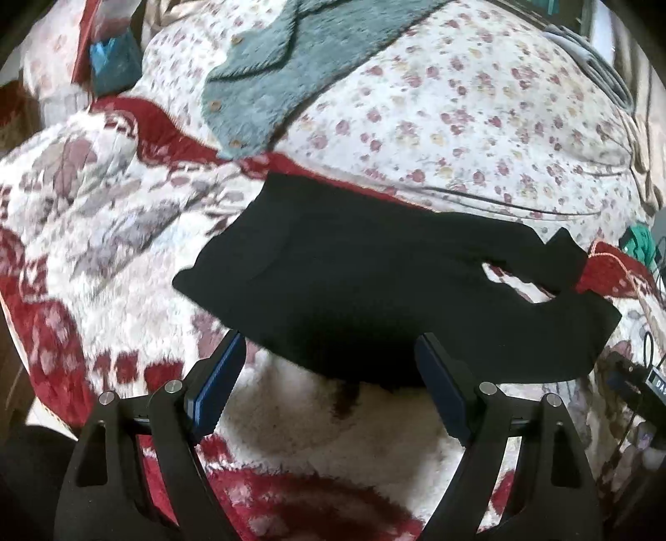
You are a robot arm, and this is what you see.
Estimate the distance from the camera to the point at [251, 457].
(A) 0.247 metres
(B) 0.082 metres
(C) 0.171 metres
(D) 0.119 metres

D

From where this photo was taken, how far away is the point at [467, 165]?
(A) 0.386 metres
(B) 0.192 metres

A

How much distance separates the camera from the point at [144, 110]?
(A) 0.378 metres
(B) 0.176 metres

A

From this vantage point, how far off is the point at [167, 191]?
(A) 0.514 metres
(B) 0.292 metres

B

